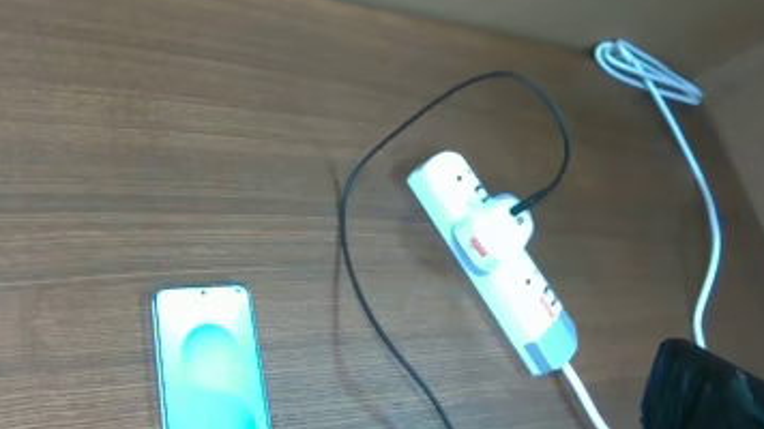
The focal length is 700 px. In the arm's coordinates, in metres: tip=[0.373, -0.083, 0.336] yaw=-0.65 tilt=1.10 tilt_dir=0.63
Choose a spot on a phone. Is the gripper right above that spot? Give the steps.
Phone: pixel (213, 395)
Going straight down, the gripper lands: below the image
Gap right in the image ≈ 0.125 m
Gap up in the image ≈ 0.074 m
Image right, in the arm's axes = (cos(yaw), sin(yaw)) = (cos(-0.65), sin(-0.65)) = (0.796, -0.605)
Image up, in the arm's axes = (-sin(yaw), cos(yaw)) = (0.605, 0.796)
Move = gap right × image right + gap up × image up = 0.125 × (0.796, -0.605) + 0.074 × (0.605, 0.796) = (0.144, -0.017) m
Goal = tip + move = (0.373, -0.083) + (0.144, -0.017) = (0.517, -0.100) m
Distance to move = √(0.144² + (-0.017)²) = 0.145 m
Lined up (within 0.02 m)? 0.145 ≥ 0.02, so no
